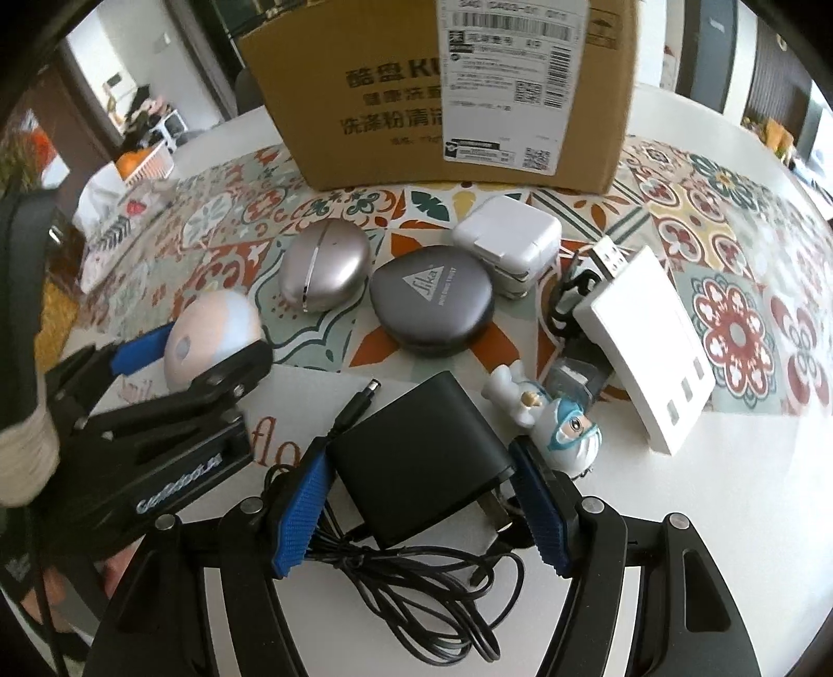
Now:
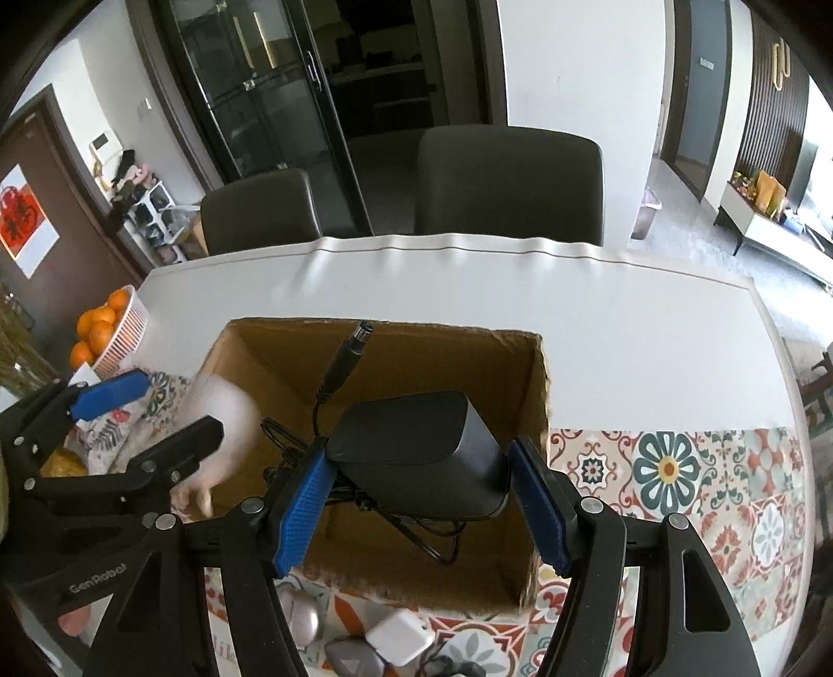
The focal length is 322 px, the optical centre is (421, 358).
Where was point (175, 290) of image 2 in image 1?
[207, 139]
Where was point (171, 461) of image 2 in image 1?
on the gripper
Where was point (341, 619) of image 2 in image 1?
hidden
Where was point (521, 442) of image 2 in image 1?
on the gripper
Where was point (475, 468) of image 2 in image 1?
on the gripper
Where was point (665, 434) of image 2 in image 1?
[709, 160]
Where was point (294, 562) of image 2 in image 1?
on the gripper
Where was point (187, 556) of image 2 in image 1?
on the gripper
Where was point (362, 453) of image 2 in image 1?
on the gripper
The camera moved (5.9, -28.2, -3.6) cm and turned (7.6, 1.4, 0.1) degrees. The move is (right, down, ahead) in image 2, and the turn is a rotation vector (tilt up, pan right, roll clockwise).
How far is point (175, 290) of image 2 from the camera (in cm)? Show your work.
Match in image 1: (207, 139)
Lens distortion: too large to triangulate
Depth by eye ≈ 57.4 cm
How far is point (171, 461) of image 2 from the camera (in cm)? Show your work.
Match in image 1: it moves with the camera, so can't triangulate
Depth by eye ≈ 9.4 cm
